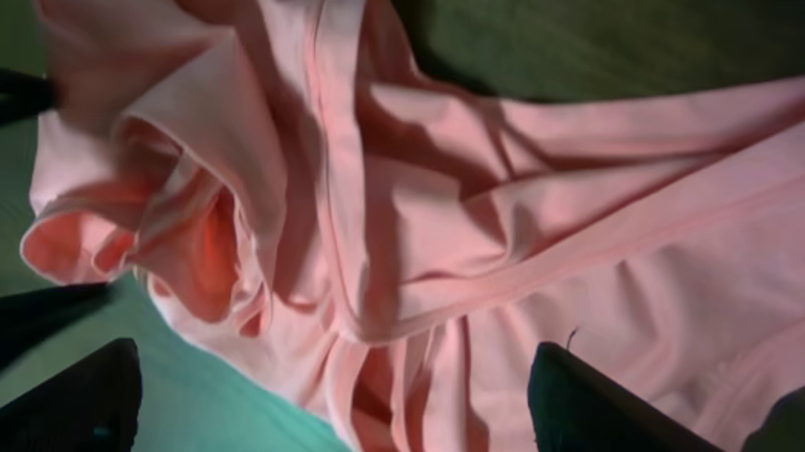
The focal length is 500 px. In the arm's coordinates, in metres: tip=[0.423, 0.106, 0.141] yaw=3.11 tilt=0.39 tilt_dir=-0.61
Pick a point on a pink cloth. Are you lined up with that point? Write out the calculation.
Pink cloth: pixel (379, 225)
Where the gripper would land: (432, 221)
Error right in the picture ≈ -0.022 m
Error up in the picture ≈ -0.003 m
Picture right, in the arm's axes = (cos(yaw), sin(yaw)) = (cos(3.11), sin(3.11)) = (-1.000, 0.032)
Picture up, in the arm's axes = (-sin(yaw), cos(yaw)) = (-0.032, -1.000)
Move = error right × picture right + error up × picture up = -0.022 × (-1.000, 0.032) + (-0.003) × (-0.032, -1.000) = (0.022, 0.002) m
New position = tip + move = (0.423, 0.106) + (0.022, 0.002) = (0.445, 0.108) m
Distance to move = √(0.022² + 0.002²) = 0.022 m
Lined up (within 0.02 m)? 0.022 ≥ 0.02, so no
